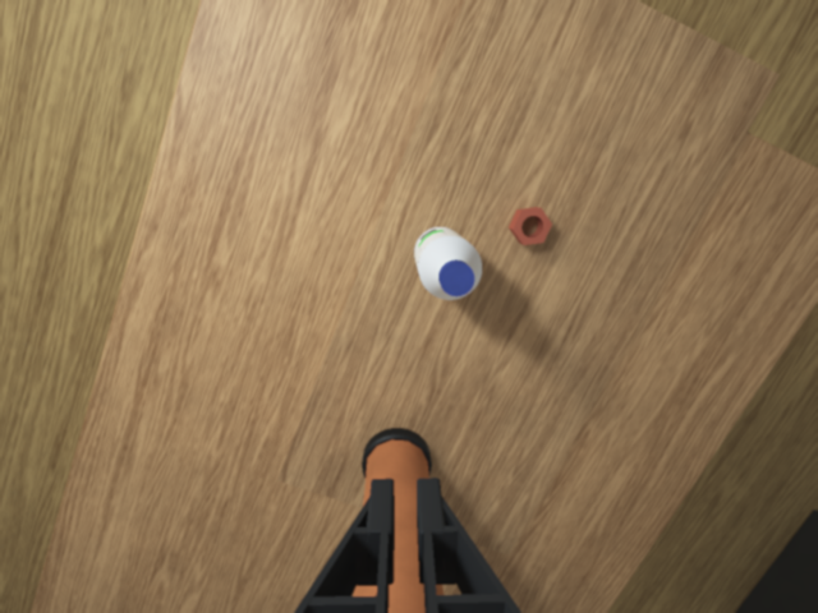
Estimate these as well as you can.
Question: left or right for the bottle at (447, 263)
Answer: Right, no doubt.

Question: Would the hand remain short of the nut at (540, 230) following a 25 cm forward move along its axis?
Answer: yes

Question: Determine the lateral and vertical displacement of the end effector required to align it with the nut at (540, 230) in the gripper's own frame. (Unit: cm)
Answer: That's 15.4 cm right and 2.1 cm up.

